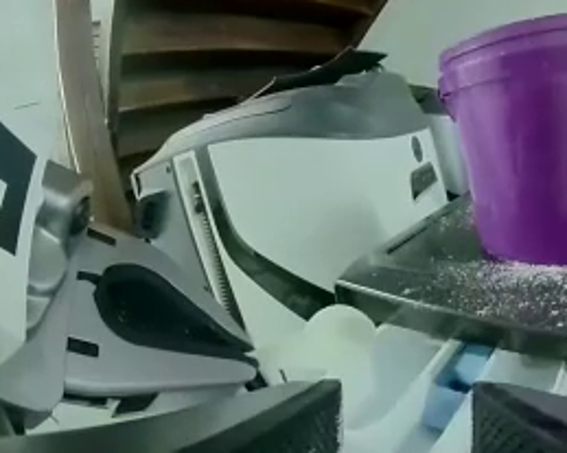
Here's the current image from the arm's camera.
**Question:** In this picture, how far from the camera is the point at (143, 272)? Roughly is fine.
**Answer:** about 7 in

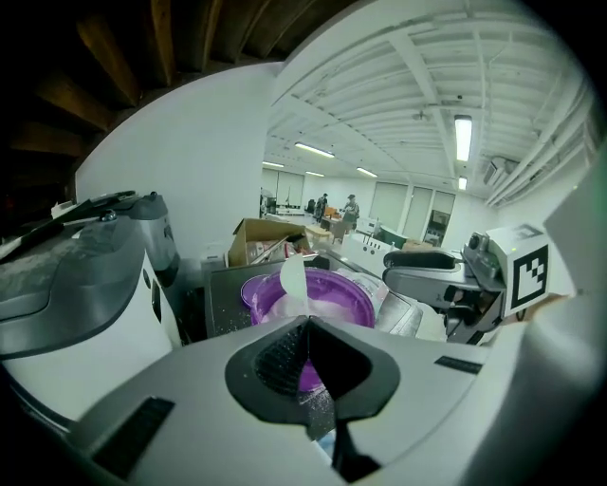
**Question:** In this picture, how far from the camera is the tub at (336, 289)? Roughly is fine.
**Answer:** about 10 in

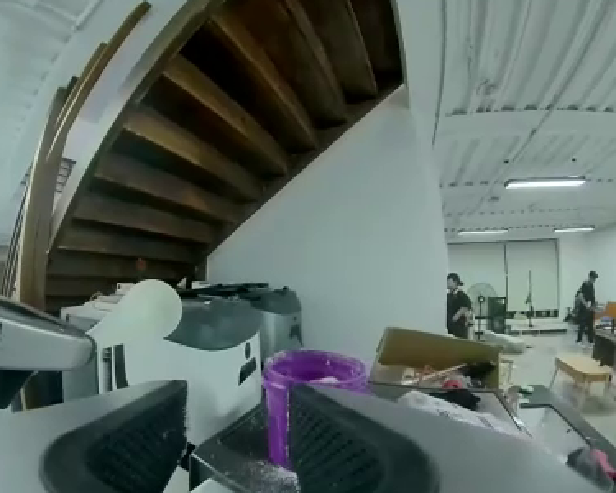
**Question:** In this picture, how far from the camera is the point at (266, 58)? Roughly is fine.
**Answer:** about 43 in

